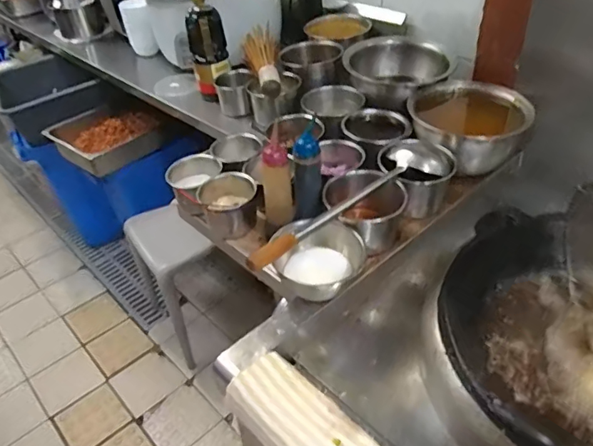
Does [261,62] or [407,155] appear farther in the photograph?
[261,62]

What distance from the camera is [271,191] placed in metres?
0.959

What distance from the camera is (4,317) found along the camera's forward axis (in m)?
2.108

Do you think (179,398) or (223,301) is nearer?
(179,398)

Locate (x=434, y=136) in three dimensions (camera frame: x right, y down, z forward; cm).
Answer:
(31.2, -19.6, 112.7)

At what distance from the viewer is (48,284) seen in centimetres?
224.8

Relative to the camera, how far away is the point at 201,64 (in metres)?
1.433

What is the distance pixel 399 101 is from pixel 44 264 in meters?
1.893

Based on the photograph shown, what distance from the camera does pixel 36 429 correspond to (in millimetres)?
1670

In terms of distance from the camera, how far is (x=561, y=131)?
1.397m

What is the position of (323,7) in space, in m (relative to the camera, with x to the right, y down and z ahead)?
(0.086, -0.698, 1.617)

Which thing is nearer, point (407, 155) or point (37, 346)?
point (407, 155)

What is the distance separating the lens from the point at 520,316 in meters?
0.764

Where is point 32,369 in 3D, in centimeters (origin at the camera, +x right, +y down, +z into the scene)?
(-98.9, 54.9, 186.4)

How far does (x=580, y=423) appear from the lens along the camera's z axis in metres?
0.633

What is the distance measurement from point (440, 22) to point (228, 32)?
0.623 m

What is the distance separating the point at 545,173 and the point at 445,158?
58.0 cm

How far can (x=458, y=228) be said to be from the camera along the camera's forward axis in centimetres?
115.8

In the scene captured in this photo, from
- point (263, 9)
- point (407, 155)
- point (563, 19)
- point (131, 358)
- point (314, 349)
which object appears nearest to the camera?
point (314, 349)

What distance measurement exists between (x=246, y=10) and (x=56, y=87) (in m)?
0.916

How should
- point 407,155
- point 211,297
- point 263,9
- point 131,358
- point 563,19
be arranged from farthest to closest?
point 211,297, point 131,358, point 263,9, point 563,19, point 407,155

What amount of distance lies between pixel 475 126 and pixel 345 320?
0.809m

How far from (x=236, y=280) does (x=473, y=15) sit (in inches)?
51.62
